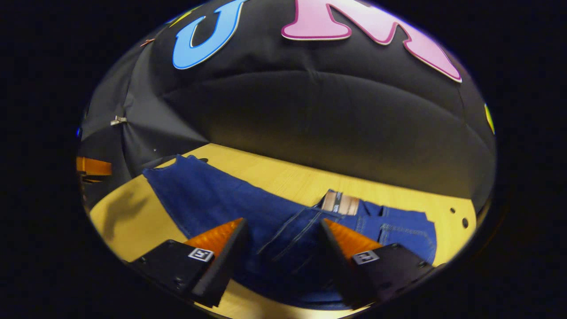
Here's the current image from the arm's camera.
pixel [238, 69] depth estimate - 249mm
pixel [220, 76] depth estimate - 277mm
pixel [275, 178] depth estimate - 344mm
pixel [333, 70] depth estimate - 185mm
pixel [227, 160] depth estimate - 424mm
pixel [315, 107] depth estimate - 252mm
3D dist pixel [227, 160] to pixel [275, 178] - 184mm
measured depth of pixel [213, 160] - 428mm
